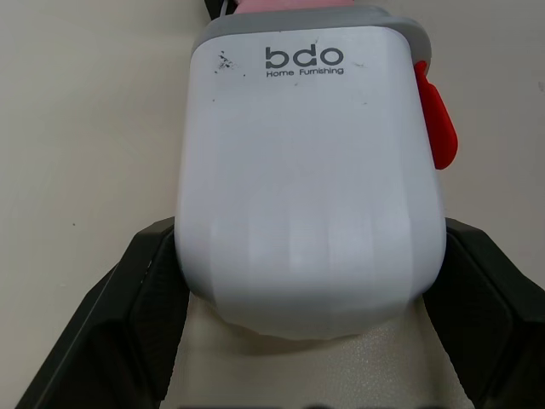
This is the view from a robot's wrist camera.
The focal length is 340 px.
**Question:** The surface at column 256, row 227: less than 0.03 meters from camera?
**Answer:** no

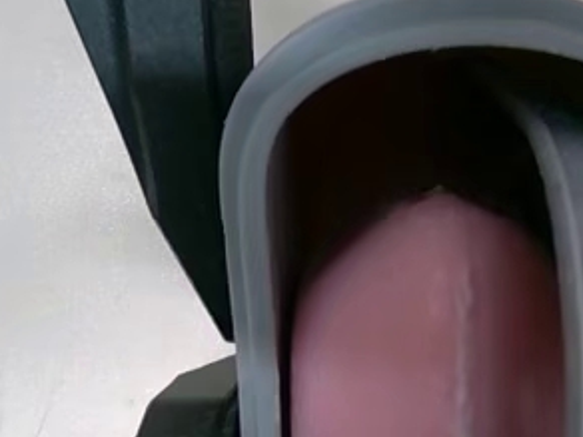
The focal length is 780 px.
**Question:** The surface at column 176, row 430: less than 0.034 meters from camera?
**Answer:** no

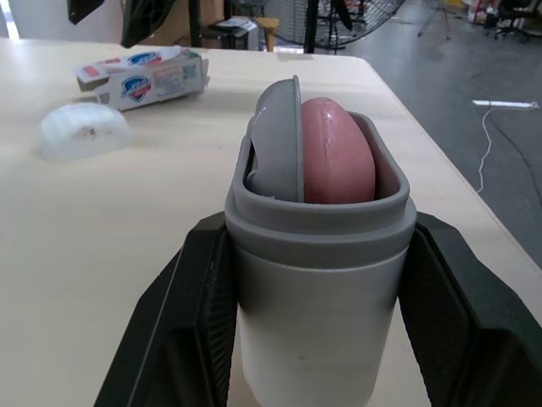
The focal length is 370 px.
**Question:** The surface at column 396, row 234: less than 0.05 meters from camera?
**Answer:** no

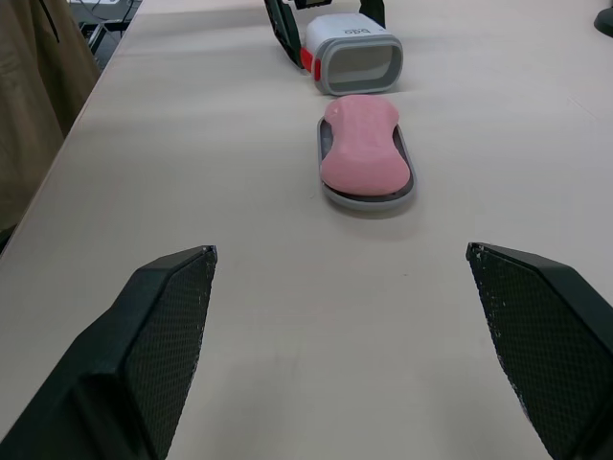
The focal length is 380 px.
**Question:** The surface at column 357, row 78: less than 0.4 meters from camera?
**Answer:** yes

